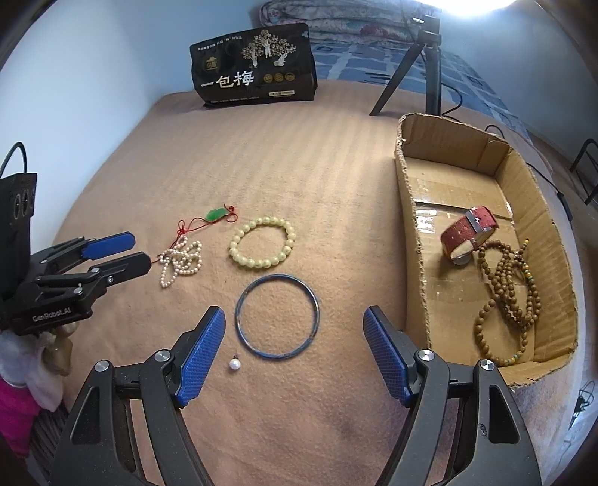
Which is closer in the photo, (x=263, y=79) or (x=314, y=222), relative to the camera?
(x=314, y=222)

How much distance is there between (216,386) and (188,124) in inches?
17.72

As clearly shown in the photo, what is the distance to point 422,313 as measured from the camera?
0.109 m

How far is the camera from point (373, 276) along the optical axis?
18.6 cm

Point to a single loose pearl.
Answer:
[234, 363]

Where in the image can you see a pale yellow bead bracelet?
(262, 242)

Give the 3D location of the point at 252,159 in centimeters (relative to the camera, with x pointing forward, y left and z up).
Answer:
(28.4, 5.5, 11.7)

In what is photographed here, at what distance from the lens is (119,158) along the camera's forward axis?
1.239 feet

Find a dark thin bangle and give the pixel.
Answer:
(277,317)

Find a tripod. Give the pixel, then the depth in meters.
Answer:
(433,74), 0.190 meters

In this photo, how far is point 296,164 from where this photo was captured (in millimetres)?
266

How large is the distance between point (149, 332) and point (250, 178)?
8.17 inches

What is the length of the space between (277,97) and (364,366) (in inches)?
16.95

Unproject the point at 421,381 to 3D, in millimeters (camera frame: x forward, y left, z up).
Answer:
(61, -44, -46)

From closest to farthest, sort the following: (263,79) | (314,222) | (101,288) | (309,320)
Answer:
(101,288) < (309,320) < (314,222) < (263,79)

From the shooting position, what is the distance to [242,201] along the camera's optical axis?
0.248m

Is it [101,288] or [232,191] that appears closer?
[101,288]

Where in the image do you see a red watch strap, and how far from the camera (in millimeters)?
(469, 234), 134 millimeters

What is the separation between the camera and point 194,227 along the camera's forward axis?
0.789 feet

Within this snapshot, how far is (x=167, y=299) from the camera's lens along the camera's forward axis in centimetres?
20.2

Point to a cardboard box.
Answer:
(409,209)

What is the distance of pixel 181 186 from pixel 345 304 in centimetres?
25.7

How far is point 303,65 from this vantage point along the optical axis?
11.81 inches
